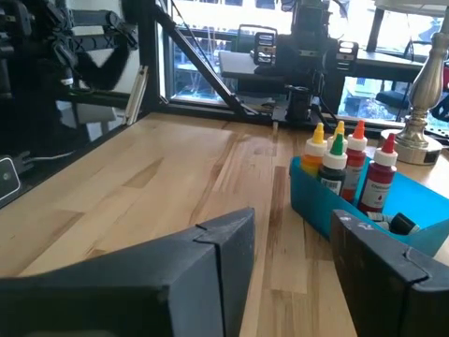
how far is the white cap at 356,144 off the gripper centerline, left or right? 4 inches to the right
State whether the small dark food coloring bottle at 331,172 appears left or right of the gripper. right
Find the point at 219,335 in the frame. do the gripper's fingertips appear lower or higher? higher
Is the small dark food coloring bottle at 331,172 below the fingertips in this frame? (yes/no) no
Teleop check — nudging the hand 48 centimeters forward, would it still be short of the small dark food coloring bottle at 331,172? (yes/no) no
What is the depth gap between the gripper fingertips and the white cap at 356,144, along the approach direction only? roughly 12 inches
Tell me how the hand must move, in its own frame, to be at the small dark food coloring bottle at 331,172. 2 inches to the right, then 3 inches down, then 9 inches forward
